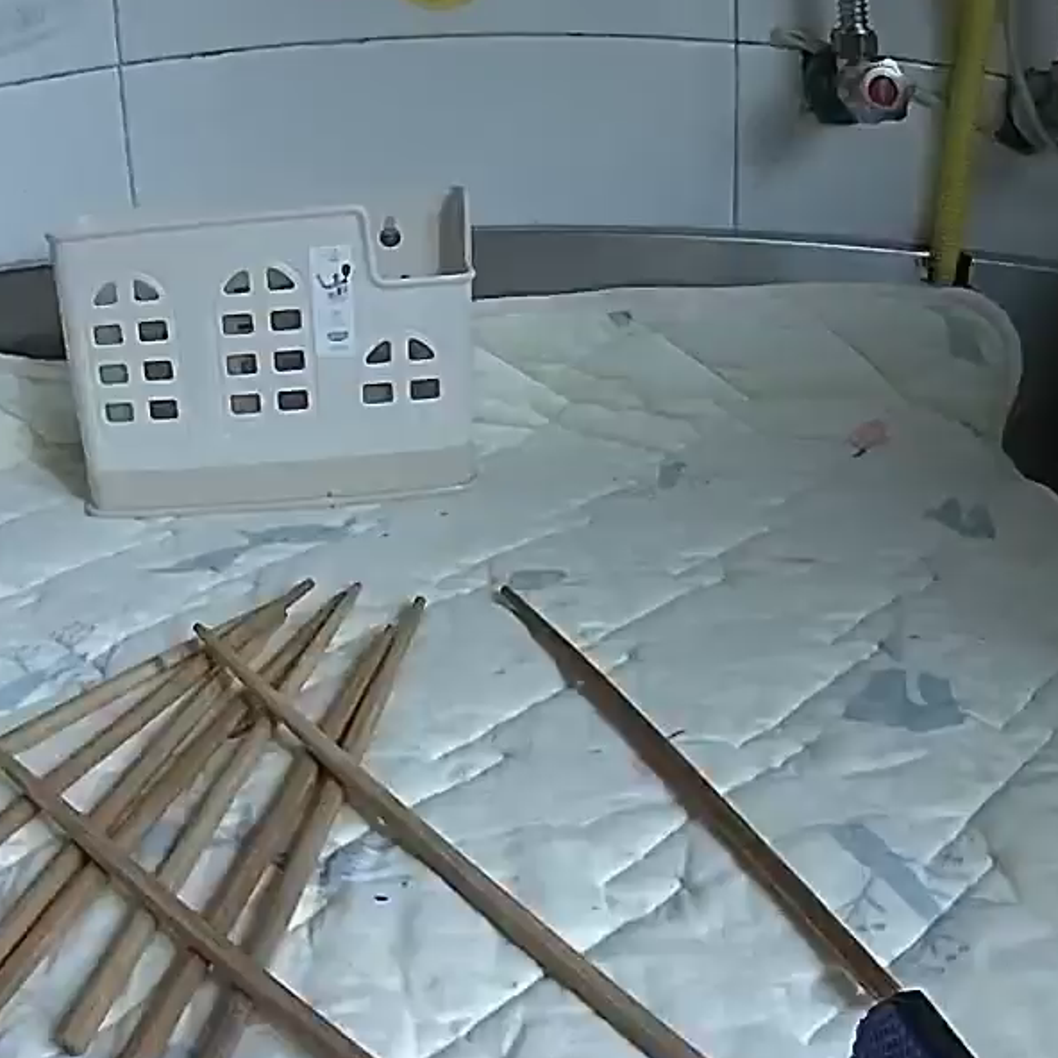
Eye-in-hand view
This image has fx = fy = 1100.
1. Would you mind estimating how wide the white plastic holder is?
18.8 cm
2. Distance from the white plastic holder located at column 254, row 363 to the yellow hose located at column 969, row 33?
42.1 cm or so.
